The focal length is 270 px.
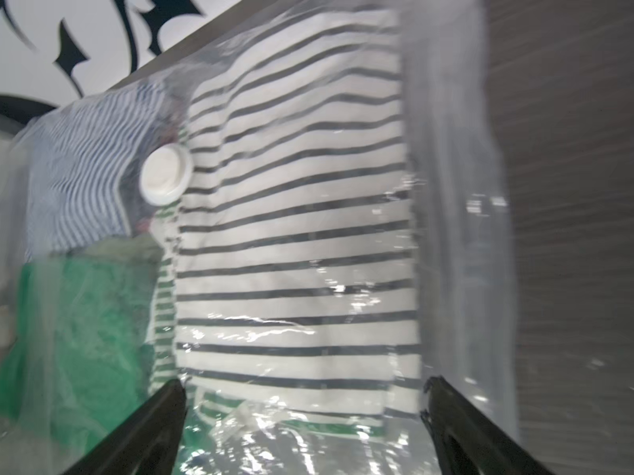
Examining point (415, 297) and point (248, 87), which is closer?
point (415, 297)

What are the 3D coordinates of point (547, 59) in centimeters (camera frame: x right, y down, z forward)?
(14.1, -10.1, 16.3)

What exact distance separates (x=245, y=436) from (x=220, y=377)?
4.1cm

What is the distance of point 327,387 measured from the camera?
0.16 m

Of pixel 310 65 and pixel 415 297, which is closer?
pixel 415 297

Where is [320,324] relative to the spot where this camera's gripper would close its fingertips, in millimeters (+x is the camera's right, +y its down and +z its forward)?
(1, 0, 72)

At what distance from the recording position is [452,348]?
0.16m

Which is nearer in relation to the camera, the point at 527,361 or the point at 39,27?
the point at 527,361

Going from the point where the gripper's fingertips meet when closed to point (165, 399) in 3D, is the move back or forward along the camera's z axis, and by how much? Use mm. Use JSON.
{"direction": "back", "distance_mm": 19}

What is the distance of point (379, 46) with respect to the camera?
18.4 centimetres

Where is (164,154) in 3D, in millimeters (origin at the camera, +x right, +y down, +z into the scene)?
(-125, -63, 218)

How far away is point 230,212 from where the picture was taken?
196 millimetres

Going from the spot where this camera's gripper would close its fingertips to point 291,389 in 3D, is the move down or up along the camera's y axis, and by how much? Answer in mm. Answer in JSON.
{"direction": "down", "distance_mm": 40}

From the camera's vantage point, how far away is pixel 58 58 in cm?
44.1

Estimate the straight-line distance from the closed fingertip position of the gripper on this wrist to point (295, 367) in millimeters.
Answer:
81

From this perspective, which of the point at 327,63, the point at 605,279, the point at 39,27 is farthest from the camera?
the point at 39,27

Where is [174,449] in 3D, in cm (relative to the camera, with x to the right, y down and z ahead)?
(-4.1, 5.7, 7.7)

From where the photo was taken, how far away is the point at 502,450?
0.208 feet

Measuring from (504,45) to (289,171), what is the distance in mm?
161

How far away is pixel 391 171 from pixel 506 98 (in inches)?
3.34

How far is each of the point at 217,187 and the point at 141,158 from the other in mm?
104

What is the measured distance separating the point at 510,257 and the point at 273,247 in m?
0.14

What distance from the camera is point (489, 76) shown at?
0.17m

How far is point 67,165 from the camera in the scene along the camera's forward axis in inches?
11.51

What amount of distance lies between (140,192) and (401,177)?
22.9cm

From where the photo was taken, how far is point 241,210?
0.19 m

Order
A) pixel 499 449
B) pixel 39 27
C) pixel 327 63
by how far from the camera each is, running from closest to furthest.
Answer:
1. pixel 499 449
2. pixel 327 63
3. pixel 39 27
